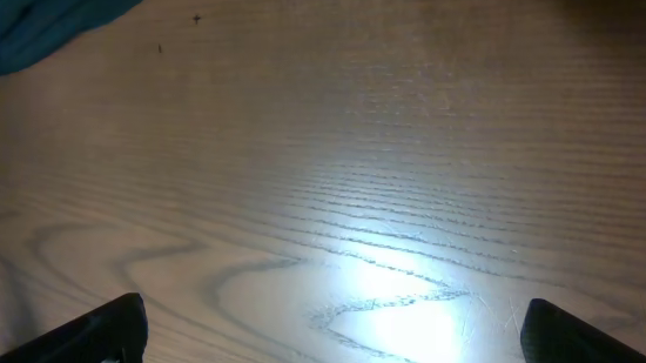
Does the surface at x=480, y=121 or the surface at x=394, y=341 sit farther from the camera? Probably the surface at x=394, y=341.
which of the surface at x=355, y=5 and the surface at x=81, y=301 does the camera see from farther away The surface at x=81, y=301 lies farther out.
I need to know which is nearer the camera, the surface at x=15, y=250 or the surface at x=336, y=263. The nearer one is the surface at x=336, y=263.
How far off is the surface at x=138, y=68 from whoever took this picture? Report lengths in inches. Estimated at 11.2 inches.
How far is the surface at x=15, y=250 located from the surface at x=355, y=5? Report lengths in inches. 16.1 inches or so.
